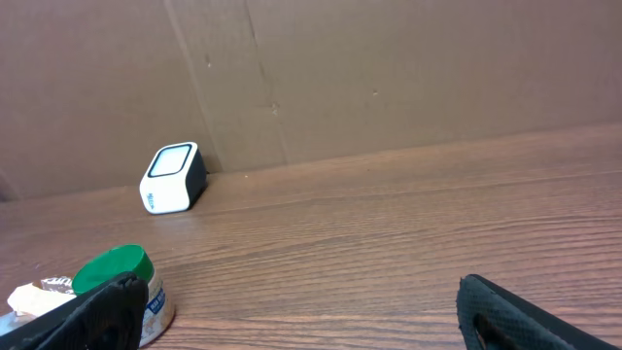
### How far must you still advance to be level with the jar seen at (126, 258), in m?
Approximately 0.175 m.

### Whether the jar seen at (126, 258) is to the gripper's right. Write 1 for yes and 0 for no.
0

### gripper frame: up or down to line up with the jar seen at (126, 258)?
Down.

